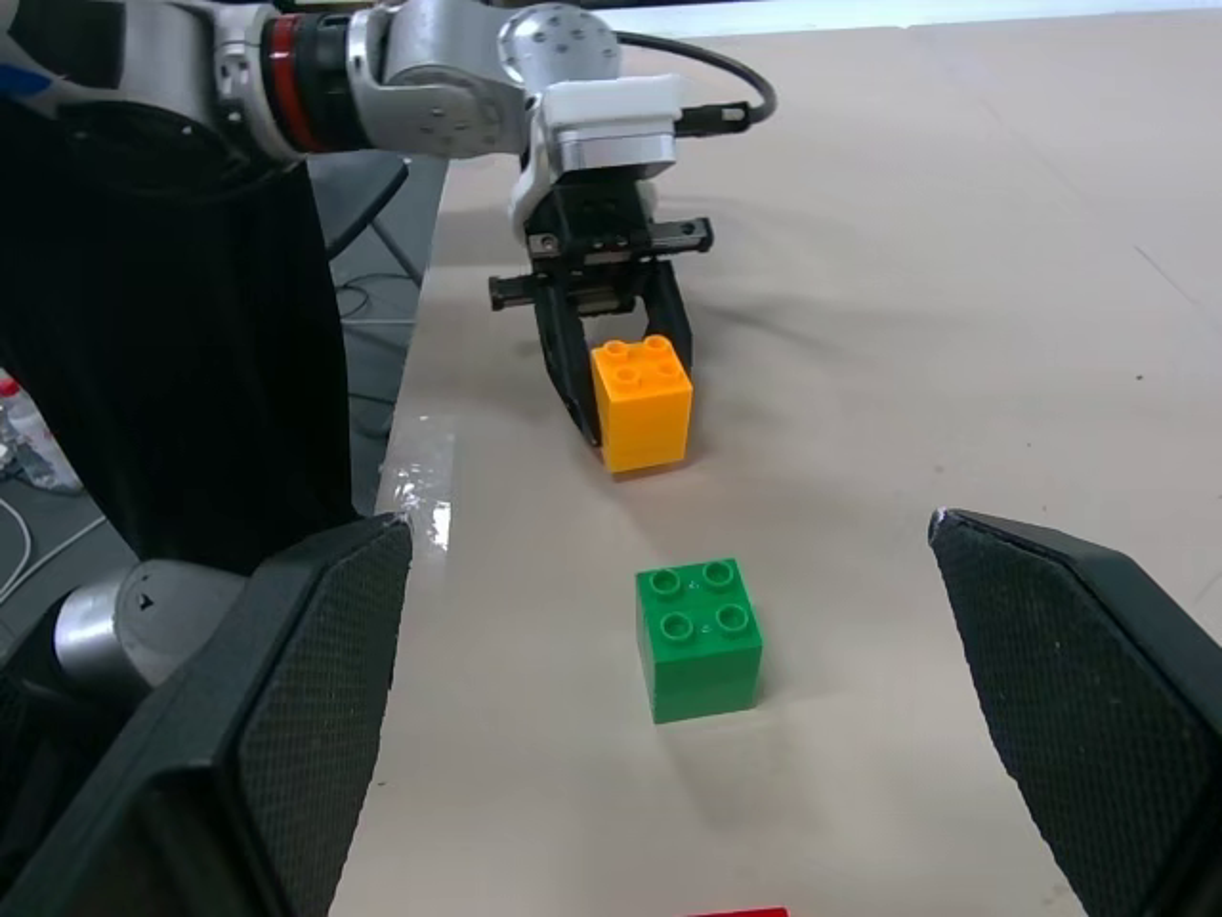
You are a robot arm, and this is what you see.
1. If the photo is cropped starting at the lower edge, would the green cube near column 697, row 629 be removed before the yellow cube near column 642, row 386?
[A] no [B] yes
B
2. If a banner gradually covered the image from the top down, which of the green cube near column 697, row 629 or the yellow cube near column 642, row 386 would be hidden first?
[A] the yellow cube [B] the green cube
A
